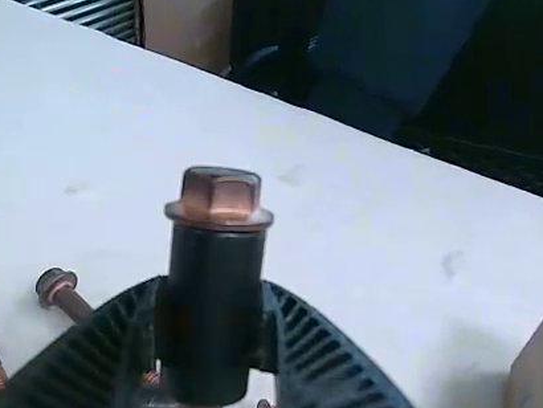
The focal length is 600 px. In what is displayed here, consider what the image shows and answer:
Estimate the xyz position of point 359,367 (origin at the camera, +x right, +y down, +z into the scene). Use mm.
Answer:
(15, 27, 101)

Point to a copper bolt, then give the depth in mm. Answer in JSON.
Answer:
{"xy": [215, 195], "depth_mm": 111}

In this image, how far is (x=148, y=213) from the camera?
31.9 cm

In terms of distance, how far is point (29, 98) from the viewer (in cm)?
40.8

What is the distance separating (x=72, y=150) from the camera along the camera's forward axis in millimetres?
360

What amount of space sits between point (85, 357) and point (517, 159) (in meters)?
0.694

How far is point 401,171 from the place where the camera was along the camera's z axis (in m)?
0.410

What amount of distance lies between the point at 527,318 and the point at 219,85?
0.944 ft

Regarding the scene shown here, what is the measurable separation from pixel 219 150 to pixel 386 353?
6.98 inches

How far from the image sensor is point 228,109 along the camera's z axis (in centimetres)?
45.0

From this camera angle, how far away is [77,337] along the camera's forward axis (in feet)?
0.343

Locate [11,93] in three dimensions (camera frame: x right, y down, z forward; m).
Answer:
(-0.183, -0.078, 0.410)

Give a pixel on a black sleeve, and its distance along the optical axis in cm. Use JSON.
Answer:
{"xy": [212, 284], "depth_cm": 11.4}

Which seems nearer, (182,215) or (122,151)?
(182,215)

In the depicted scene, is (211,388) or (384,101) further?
(384,101)

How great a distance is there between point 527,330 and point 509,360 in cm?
2.6

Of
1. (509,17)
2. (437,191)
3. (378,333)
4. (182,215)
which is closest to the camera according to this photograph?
(182,215)

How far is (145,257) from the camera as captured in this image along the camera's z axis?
0.952 ft

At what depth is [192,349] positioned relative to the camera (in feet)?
0.388
